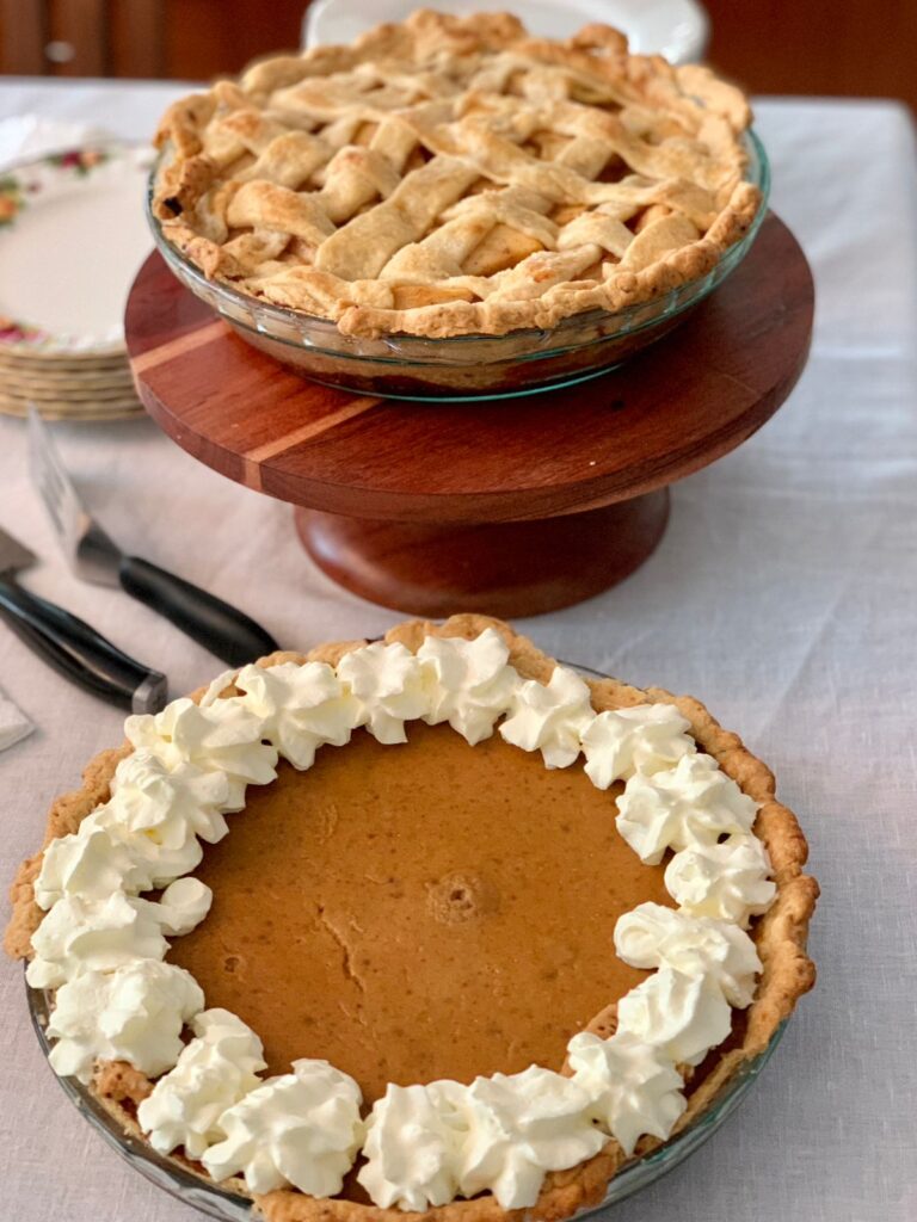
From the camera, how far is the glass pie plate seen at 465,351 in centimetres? Maybe 86 cm.
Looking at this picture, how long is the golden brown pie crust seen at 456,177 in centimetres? Approximately 25 cm.
